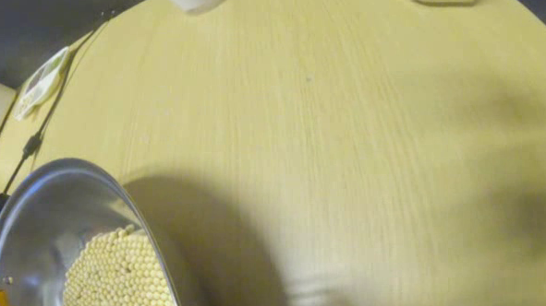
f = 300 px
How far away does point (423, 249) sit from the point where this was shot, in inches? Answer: 5.7in.
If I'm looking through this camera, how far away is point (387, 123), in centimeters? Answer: 18.9cm.
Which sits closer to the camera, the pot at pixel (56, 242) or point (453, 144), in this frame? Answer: Point (453, 144).
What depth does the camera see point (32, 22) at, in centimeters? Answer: 42.8cm.
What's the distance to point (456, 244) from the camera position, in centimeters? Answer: 13.9cm.
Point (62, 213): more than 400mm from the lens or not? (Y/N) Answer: N.
